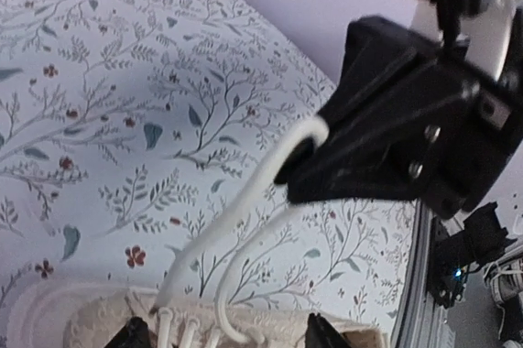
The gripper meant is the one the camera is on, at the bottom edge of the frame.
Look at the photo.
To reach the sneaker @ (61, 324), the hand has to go left.
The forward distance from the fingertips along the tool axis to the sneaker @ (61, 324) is 0.9 inches.
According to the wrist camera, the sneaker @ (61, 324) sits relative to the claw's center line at 1.6 inches down.
